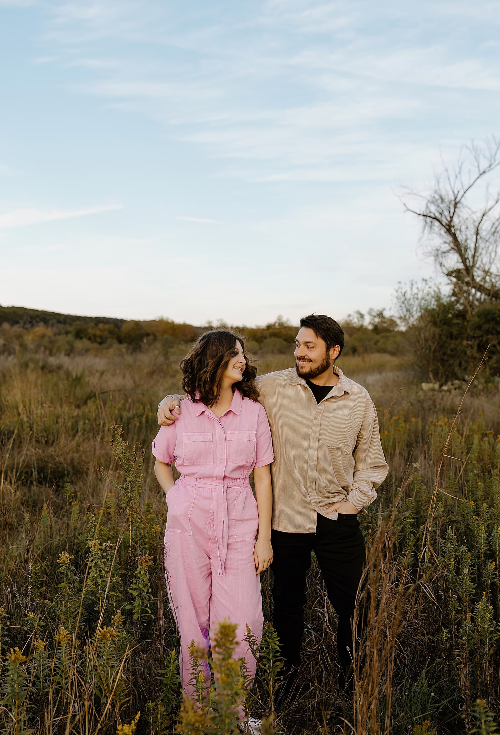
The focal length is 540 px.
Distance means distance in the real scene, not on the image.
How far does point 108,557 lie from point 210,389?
3.09ft

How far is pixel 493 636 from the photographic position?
7.45 feet

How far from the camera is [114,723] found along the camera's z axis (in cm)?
205

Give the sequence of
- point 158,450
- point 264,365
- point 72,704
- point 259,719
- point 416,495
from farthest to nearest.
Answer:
point 264,365 → point 416,495 → point 158,450 → point 259,719 → point 72,704

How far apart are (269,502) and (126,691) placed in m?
1.01

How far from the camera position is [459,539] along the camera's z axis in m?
3.62

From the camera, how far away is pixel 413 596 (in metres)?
3.01

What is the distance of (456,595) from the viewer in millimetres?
3004

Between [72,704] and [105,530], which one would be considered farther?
[105,530]

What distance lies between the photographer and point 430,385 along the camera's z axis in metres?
11.6

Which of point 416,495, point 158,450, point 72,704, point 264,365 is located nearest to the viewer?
point 72,704

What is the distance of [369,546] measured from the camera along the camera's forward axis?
2.98m

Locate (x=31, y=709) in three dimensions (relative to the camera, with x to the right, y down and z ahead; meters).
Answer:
(-0.91, 1.42, 2.22)

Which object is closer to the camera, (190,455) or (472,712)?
(472,712)

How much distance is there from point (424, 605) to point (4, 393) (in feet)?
21.4

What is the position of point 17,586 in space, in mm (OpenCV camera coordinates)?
(-1389, 1306, 3191)

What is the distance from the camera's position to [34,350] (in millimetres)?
18547

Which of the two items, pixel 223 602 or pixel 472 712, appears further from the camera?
pixel 223 602

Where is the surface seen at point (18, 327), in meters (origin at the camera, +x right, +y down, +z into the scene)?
(-12.90, -2.23, 29.83)

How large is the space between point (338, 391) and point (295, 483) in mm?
514

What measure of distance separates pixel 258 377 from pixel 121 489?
0.98 meters

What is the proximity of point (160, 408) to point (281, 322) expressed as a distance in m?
31.7

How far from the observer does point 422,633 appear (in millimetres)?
2908
